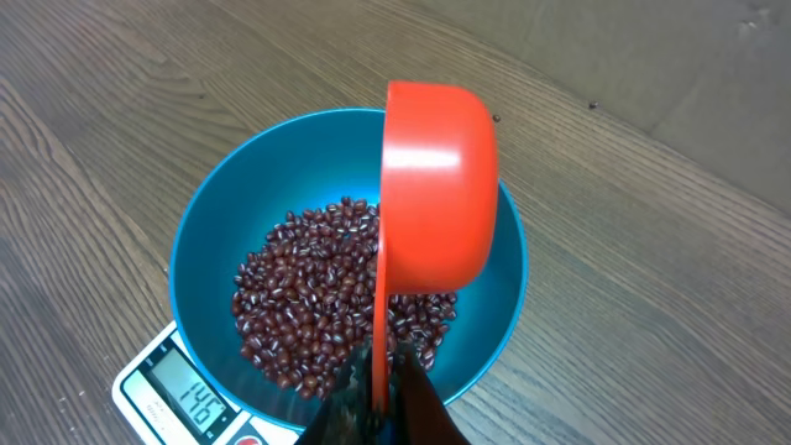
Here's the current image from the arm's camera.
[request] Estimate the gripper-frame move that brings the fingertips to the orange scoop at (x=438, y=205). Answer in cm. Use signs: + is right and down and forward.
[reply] (1.1, -3.5, 1.6)
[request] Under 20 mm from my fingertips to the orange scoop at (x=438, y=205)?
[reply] nope
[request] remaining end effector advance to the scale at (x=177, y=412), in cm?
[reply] 9.0
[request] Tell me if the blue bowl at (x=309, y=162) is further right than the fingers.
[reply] nope
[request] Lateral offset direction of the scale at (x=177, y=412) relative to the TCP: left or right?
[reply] left
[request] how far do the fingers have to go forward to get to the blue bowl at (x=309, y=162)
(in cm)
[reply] 16.9
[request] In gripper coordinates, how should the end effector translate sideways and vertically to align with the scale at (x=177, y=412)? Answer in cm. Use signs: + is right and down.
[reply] (-12.5, 12.5)
